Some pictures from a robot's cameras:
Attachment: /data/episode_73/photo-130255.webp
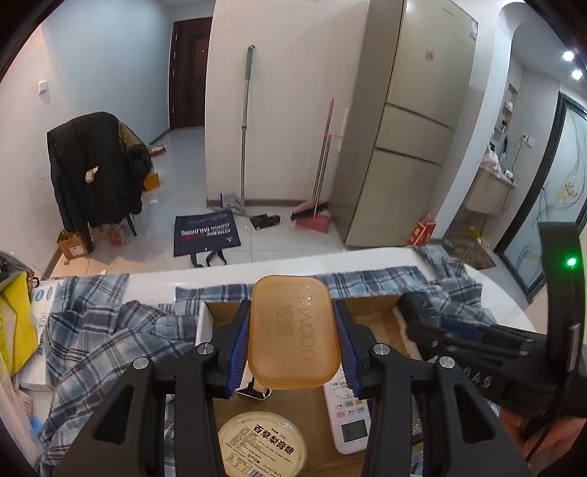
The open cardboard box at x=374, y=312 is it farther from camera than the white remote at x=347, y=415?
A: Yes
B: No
A
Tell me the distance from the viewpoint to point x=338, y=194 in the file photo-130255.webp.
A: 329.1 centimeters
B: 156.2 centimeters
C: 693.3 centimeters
B
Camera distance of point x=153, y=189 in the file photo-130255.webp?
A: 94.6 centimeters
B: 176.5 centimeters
B
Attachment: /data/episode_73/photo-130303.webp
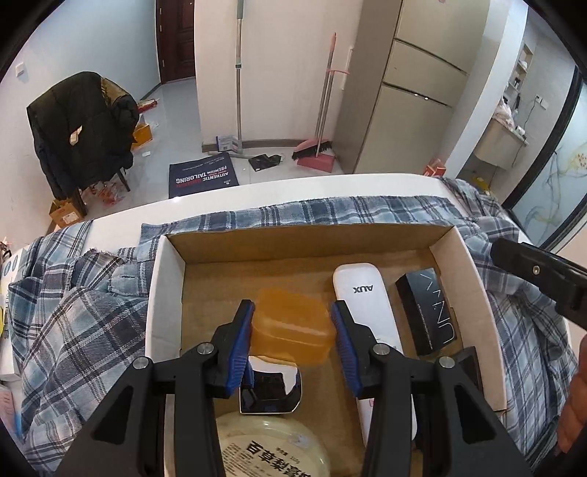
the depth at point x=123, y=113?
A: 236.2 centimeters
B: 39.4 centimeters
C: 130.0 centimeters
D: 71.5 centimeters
D
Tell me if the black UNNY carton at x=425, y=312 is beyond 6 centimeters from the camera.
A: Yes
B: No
A
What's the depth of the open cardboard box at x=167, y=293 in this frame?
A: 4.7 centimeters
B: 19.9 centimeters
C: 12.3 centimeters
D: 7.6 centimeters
C
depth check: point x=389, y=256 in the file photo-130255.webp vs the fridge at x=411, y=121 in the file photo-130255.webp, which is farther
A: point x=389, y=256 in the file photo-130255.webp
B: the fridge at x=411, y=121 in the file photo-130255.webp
B
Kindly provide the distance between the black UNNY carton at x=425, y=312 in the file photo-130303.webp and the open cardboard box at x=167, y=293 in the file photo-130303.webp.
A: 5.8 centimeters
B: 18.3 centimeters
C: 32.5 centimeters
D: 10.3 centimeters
B
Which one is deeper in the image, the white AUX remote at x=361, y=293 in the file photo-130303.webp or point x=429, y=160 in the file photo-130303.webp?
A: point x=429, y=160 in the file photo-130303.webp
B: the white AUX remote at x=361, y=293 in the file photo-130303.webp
A
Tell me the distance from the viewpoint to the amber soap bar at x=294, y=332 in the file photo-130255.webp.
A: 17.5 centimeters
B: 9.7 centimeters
B
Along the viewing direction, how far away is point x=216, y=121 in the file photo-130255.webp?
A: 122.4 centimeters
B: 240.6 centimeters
A
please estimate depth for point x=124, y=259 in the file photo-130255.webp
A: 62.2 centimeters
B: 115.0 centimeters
B
